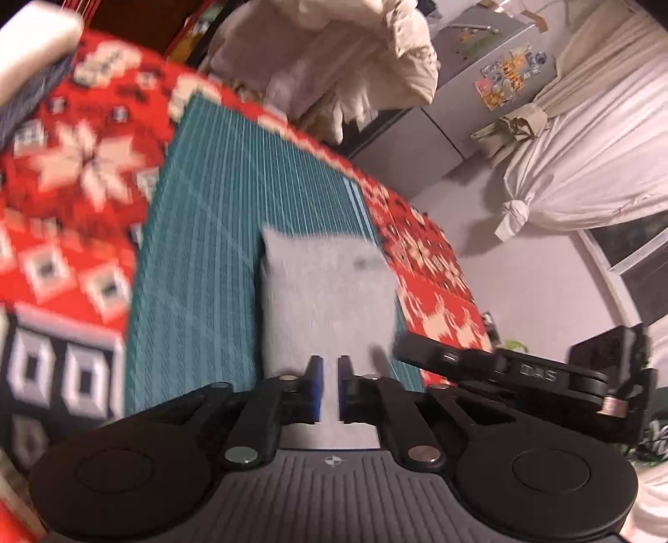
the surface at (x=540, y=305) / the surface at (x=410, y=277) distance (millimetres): 1066
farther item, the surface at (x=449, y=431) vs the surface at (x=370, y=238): surface at (x=370, y=238)
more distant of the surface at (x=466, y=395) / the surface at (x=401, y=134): surface at (x=401, y=134)
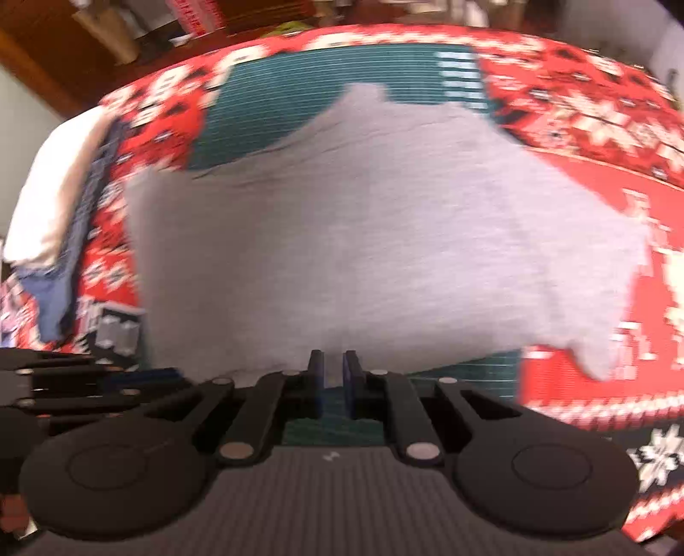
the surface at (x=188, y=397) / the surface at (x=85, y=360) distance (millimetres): 149
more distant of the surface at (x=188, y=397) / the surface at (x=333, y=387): surface at (x=333, y=387)
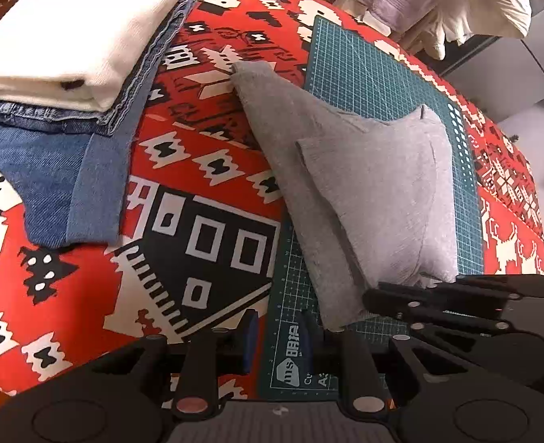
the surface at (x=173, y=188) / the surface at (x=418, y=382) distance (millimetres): 192
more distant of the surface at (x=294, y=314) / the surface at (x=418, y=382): surface at (x=294, y=314)
